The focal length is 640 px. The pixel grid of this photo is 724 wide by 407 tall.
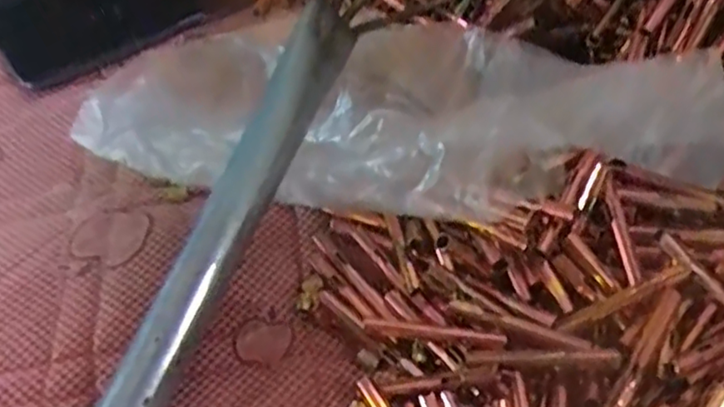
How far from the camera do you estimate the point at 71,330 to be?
0.283 metres

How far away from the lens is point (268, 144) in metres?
0.283

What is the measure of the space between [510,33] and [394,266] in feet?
0.469

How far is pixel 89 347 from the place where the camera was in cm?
27.6

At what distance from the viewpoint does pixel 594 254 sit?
277 millimetres

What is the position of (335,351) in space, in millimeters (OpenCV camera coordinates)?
(-11, 65, 279)

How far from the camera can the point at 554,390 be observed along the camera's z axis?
0.818ft

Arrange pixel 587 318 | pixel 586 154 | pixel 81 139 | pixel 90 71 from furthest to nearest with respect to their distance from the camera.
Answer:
1. pixel 90 71
2. pixel 81 139
3. pixel 586 154
4. pixel 587 318

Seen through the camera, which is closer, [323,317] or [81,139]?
[323,317]

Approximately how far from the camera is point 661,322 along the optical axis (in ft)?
0.802

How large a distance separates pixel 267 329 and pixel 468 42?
0.178 meters

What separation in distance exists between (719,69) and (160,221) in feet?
0.893

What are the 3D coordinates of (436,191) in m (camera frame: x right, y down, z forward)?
(0.033, -0.005, 0.284)

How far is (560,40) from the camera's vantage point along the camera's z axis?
1.126ft

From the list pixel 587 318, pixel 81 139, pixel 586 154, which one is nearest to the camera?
pixel 587 318

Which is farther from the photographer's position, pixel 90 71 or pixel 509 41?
pixel 90 71

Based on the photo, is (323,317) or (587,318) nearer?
(587,318)

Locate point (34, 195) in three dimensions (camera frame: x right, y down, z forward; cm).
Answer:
(-16.5, -0.4, 32.8)

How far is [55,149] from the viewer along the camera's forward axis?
0.346 metres

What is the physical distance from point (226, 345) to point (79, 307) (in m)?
0.069

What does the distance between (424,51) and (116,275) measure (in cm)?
19.3

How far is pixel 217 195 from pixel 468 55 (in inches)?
5.98

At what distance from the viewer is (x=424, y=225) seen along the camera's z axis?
0.974 ft
